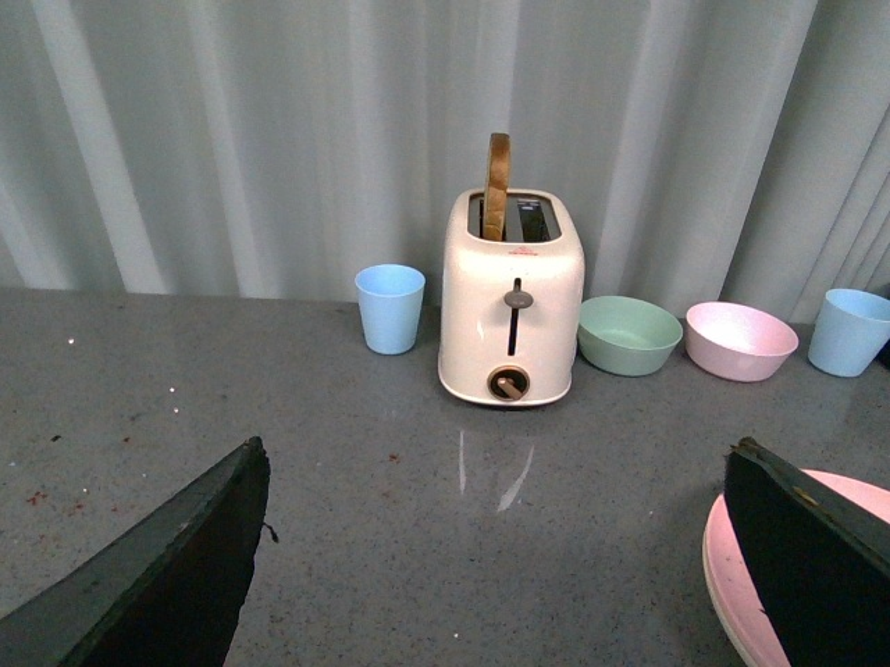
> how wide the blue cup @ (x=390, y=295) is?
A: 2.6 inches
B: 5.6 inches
A
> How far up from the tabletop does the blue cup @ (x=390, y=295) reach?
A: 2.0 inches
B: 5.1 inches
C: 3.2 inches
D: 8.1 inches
C
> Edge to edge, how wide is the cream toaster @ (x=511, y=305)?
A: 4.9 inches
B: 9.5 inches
A
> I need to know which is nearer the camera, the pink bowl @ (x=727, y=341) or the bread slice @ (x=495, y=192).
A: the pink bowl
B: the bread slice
B
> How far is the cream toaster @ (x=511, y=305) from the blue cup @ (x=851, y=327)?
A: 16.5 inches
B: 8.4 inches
A
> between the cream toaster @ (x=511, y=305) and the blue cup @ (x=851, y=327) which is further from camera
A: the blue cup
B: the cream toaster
A
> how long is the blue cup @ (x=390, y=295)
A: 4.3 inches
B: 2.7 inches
A
